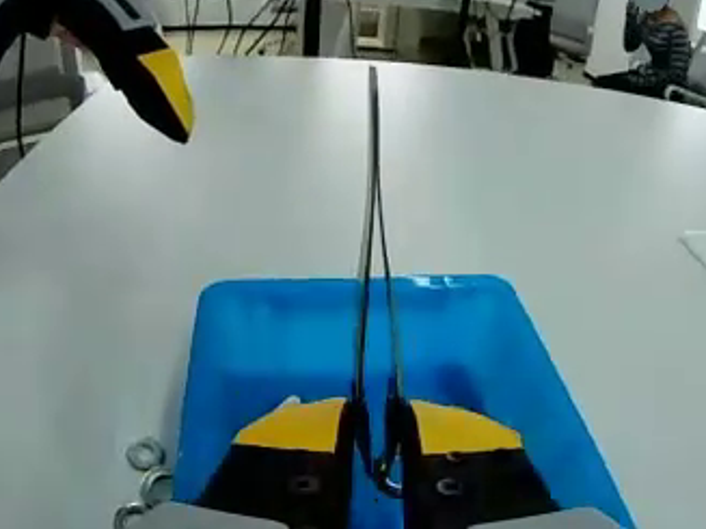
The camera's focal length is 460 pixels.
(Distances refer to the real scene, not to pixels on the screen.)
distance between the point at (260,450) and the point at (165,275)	7 inches
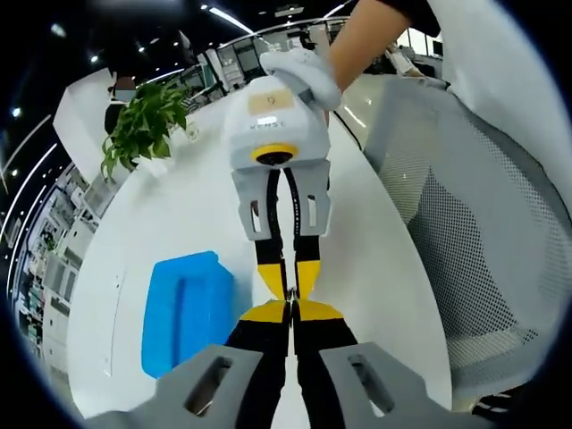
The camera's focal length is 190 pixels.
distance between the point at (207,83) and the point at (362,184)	79 inches
